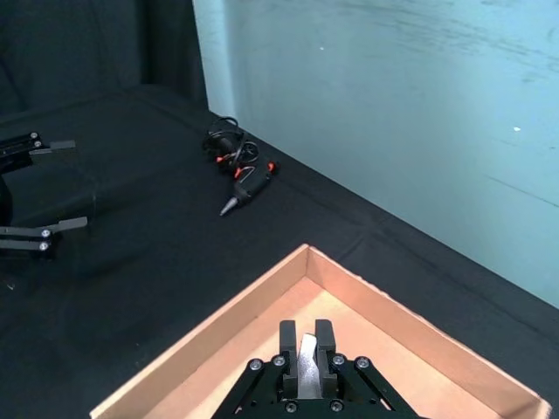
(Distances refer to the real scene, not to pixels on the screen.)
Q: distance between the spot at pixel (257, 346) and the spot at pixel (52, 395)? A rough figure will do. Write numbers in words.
fifteen centimetres
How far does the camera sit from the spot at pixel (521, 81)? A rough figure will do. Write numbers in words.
forty-eight centimetres
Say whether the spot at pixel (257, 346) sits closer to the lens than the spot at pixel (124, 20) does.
yes
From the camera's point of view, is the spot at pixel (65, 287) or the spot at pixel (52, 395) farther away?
the spot at pixel (65, 287)
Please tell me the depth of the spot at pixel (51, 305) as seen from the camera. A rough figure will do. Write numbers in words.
thirty centimetres
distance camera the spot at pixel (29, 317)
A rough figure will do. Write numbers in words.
twenty-nine centimetres
